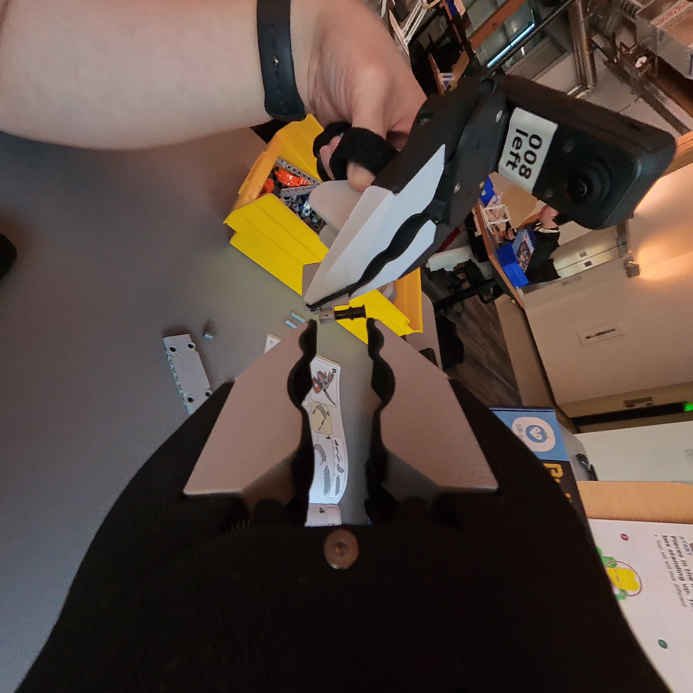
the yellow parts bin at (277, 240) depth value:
34 cm
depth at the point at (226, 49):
18 cm
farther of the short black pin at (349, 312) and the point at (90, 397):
the point at (90, 397)
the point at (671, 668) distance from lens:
27 cm
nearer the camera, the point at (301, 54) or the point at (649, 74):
the point at (301, 54)
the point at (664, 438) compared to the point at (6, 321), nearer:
the point at (6, 321)
